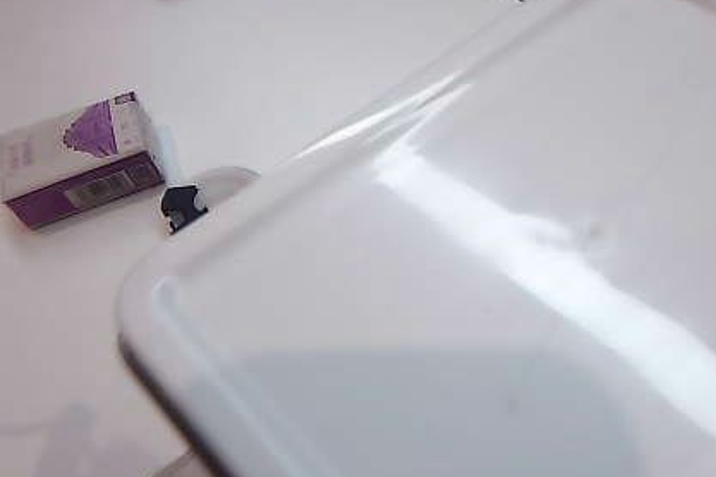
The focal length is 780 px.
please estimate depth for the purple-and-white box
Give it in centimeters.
39.6 centimeters

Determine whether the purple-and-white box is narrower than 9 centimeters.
yes

